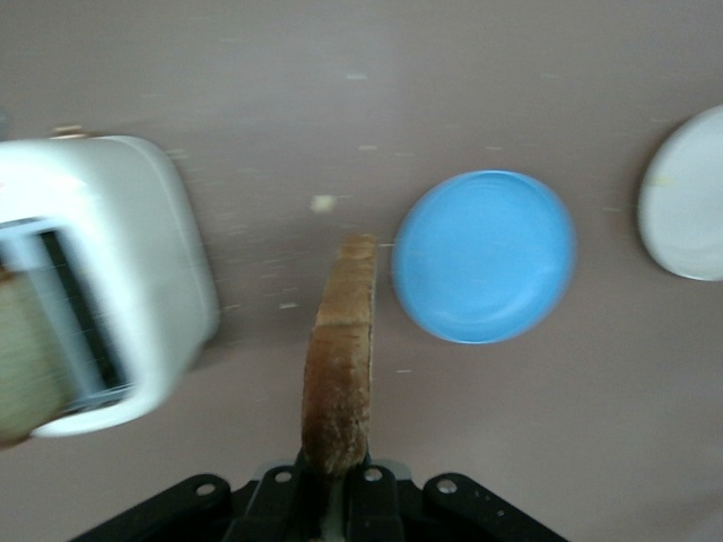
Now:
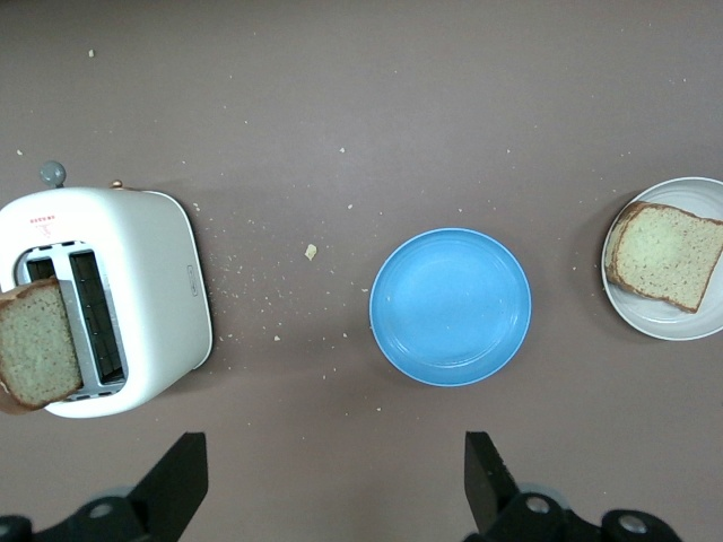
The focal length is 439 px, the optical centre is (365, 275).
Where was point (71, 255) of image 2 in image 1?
[33, 235]
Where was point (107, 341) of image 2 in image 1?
[97, 339]
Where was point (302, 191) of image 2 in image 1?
[308, 130]
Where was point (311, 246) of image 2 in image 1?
[322, 197]
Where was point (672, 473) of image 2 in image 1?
[686, 405]
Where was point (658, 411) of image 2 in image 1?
[679, 349]
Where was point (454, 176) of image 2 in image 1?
[488, 107]
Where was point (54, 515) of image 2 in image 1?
[46, 516]
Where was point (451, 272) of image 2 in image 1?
[483, 220]
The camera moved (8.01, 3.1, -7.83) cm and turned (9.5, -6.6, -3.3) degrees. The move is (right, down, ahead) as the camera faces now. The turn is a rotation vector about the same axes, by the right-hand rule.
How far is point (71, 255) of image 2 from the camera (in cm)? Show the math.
Same point in image 1: (33, 235)
Lens distortion: small
Without the rotation = (33, 235) rotated by (-9.5, 6.6, 3.3) degrees = (108, 292)
Shift in x = 108 - 71 = 37 px
Pixels from centre = 108 - 365 = -257 px
Depth = (focal length * move right - pixels from centre * move ahead) / shift = (439 * 8.01 - (-257) * (-7.83)) / 37 = (3516.39 - 2012.31) / 37 = 1504.08 / 37 = 40.7 cm
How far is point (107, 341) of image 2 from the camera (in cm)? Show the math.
Same point in image 1: (97, 339)
Lens distortion: small
Without the rotation = (97, 339) rotated by (-9.5, 6.6, 3.3) degrees = (149, 395)
Shift in y = 395 - 341 = 54 px
Pixels from centre = 395 - 275 = 120 px
Depth = (focal length * move down - pixels from centre * move ahead) / shift = (439 * 3.1 - 120 * (-7.83)) / 54 = (1360.9 - (-939.6)) / 54 = 2300.5 / 54 = 42.6 cm
